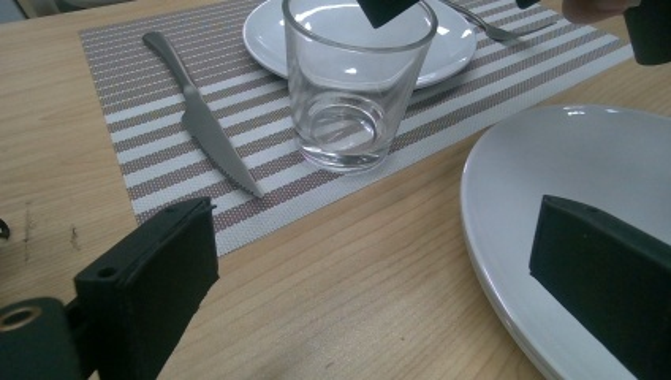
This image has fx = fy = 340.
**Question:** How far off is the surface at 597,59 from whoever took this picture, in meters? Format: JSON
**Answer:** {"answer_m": 0.312}

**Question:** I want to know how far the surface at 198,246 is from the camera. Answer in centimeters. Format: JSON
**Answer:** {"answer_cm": 8.0}

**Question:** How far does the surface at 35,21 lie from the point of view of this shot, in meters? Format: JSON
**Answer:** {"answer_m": 0.331}

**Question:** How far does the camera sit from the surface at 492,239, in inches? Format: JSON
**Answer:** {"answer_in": 6.5}

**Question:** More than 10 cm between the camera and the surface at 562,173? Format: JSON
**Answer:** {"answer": true}

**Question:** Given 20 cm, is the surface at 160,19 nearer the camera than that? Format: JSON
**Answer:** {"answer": false}

